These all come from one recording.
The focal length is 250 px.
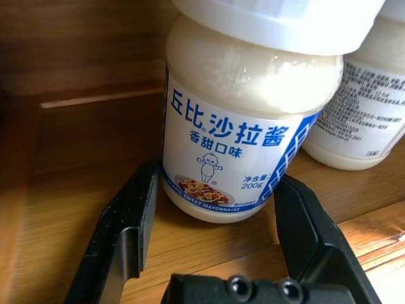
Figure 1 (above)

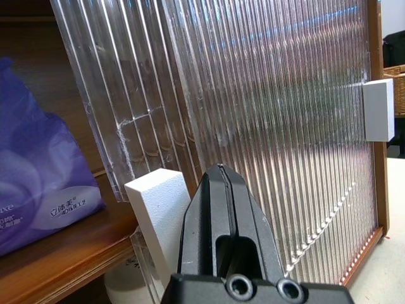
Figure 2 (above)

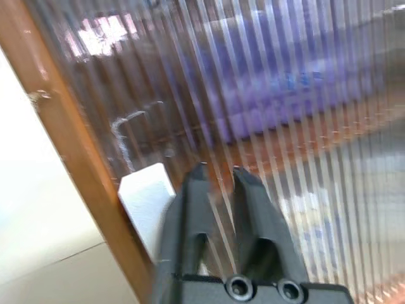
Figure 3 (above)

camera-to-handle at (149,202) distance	9.3 cm.
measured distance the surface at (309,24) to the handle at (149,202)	12.7 cm.
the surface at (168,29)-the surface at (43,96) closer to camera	The surface at (43,96).
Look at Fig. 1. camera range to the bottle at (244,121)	6.8 cm.
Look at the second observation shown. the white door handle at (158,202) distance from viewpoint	8.3 cm.
